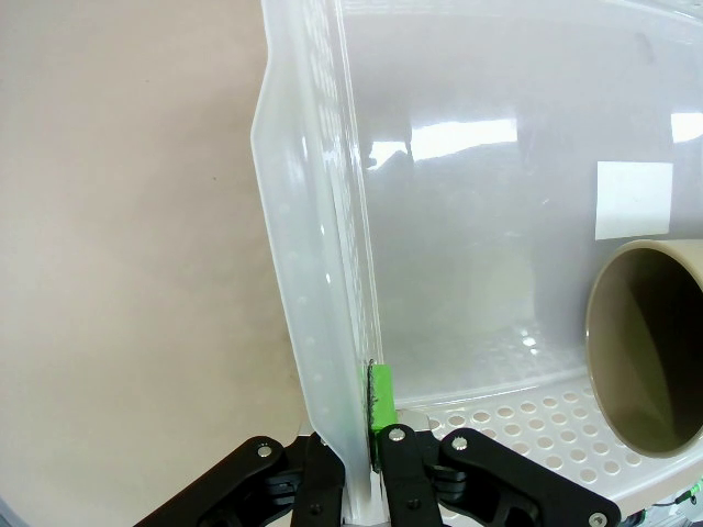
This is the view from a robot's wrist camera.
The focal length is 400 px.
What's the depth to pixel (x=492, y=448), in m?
0.089 m.

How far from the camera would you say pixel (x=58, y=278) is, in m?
0.171 m.

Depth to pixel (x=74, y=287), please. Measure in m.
0.172 m.

